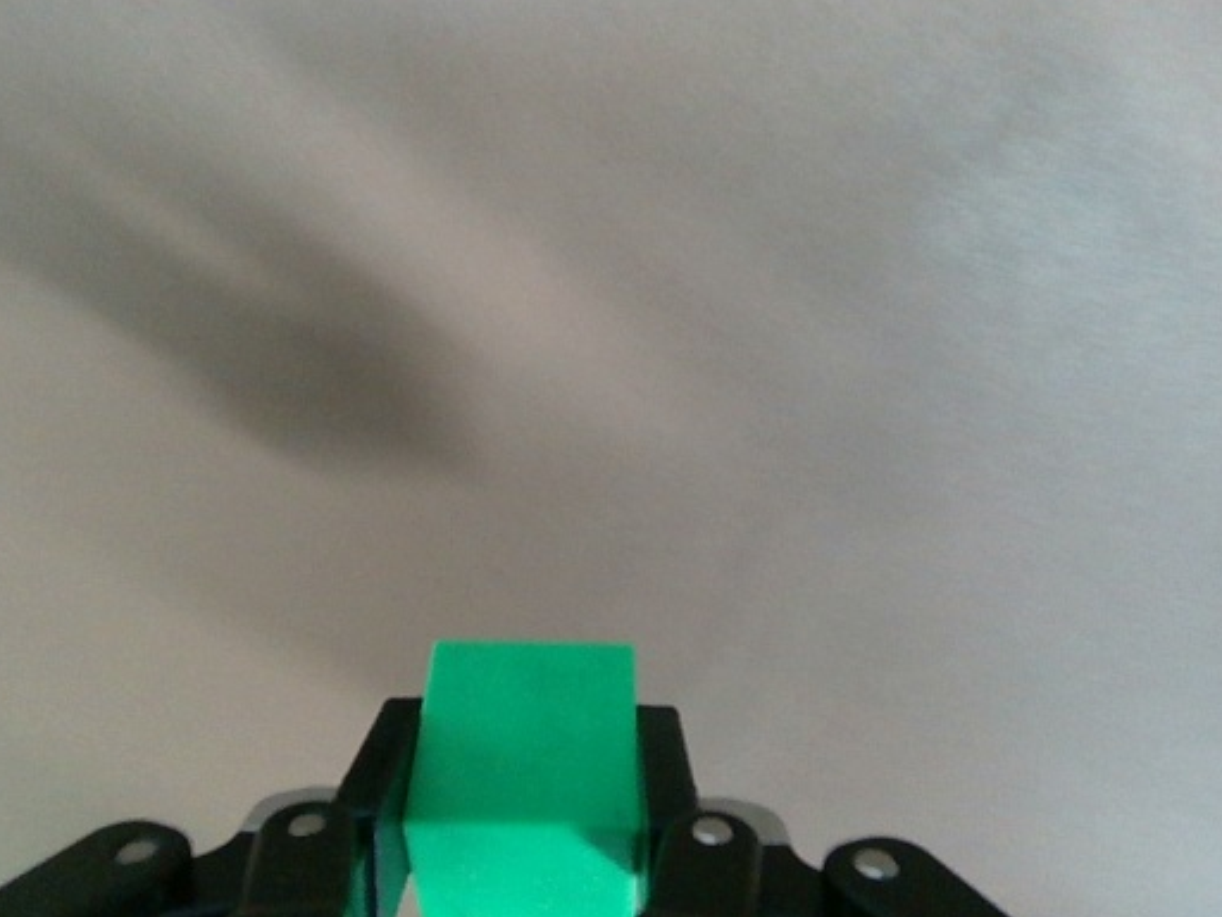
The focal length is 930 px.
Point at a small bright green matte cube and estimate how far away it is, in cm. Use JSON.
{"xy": [522, 815], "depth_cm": 12.2}
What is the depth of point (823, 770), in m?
0.270
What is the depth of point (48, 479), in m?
0.215
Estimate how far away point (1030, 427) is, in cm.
20.2
